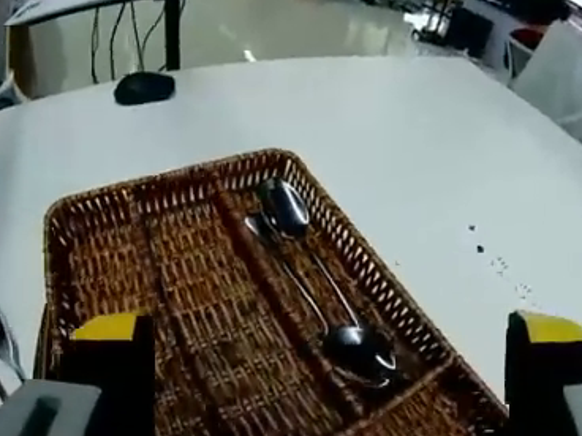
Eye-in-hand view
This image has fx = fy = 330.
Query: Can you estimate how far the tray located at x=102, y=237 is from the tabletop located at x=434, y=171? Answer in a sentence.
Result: Measured in 3D, the distance from the tabletop located at x=434, y=171 to the tray located at x=102, y=237 is 41.7 cm.
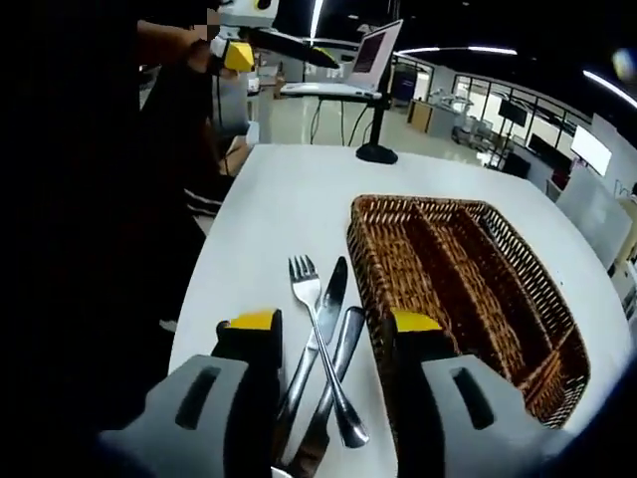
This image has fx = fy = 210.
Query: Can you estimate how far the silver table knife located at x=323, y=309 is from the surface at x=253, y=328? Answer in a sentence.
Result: Measured in 3D, the distance from the surface at x=253, y=328 to the silver table knife located at x=323, y=309 is 10.4 cm.
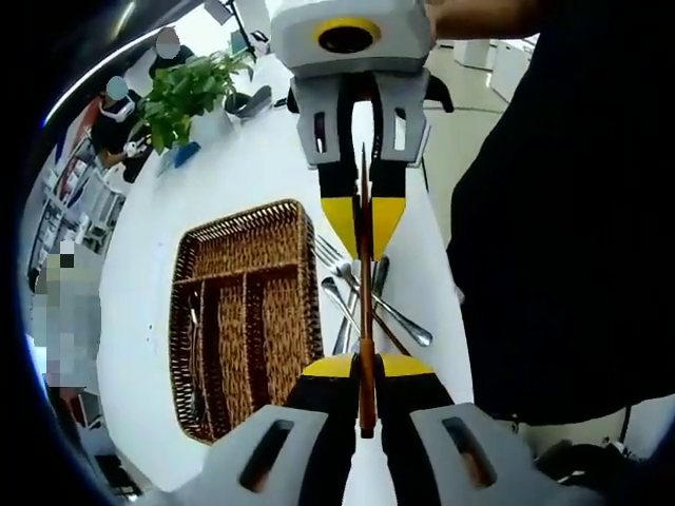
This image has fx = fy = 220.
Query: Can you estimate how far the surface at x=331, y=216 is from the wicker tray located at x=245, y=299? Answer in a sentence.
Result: Measured in 3D, the distance from the wicker tray located at x=245, y=299 to the surface at x=331, y=216 is 19.0 cm.
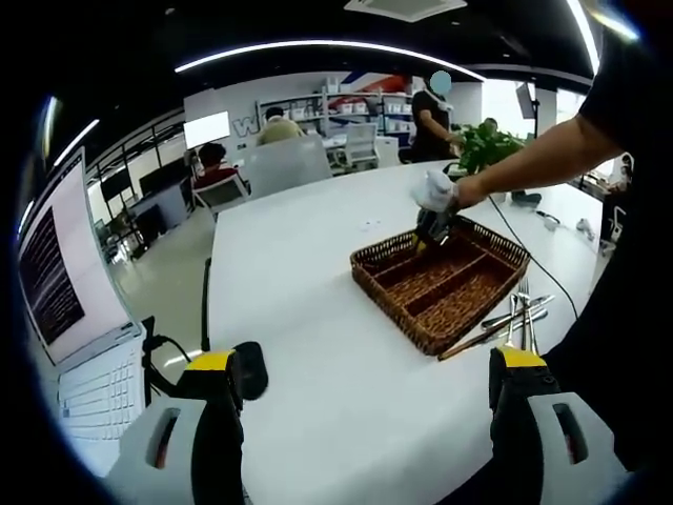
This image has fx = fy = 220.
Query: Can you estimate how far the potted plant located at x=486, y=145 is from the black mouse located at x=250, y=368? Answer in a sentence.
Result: Measured in 3D, the distance from the black mouse located at x=250, y=368 to the potted plant located at x=486, y=145 is 99.2 cm.
